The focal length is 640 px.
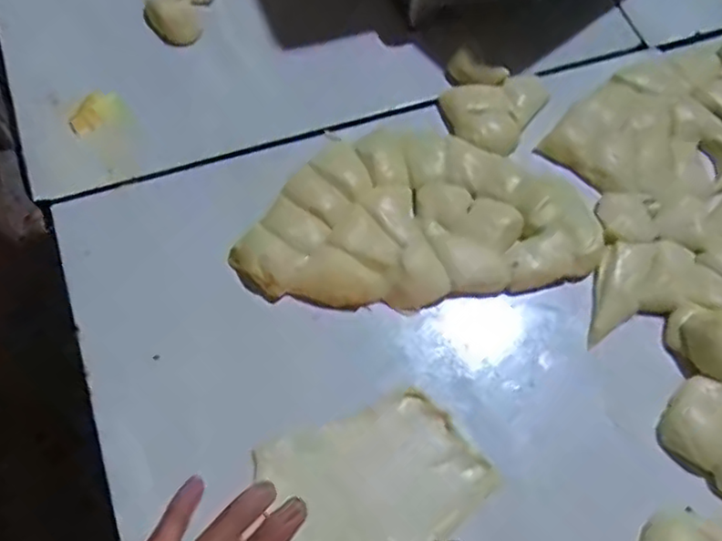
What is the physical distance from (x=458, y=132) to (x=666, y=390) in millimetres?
225

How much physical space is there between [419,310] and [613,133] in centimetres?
20.8

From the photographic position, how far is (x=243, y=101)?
0.54m

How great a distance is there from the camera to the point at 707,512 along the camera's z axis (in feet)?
1.26

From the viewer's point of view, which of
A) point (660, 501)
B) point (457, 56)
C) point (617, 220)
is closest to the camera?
point (660, 501)

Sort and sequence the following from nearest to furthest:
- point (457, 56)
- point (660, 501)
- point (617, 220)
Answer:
point (660, 501) → point (617, 220) → point (457, 56)

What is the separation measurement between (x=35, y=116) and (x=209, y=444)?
260 millimetres

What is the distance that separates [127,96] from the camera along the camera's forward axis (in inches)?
19.63

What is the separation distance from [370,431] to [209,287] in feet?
0.46

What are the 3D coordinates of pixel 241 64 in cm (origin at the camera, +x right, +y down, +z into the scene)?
(-9.9, -17.1, 52.7)

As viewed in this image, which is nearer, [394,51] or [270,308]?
[270,308]

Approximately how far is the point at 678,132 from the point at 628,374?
19.8cm

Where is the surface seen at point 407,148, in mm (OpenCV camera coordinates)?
(33, -88, 460)

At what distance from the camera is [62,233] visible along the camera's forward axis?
42.7 centimetres

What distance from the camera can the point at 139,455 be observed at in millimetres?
388

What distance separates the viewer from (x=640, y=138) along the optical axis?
0.48 meters

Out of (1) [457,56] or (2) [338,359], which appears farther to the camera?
(1) [457,56]

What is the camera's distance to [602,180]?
1.541 ft

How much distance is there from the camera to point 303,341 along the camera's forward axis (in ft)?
1.39

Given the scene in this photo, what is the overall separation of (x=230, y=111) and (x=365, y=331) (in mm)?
237

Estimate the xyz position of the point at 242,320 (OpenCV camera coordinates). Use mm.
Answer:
(-78, 33, 420)

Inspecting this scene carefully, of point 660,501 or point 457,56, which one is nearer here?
point 660,501

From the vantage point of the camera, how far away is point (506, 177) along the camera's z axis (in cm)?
45.6
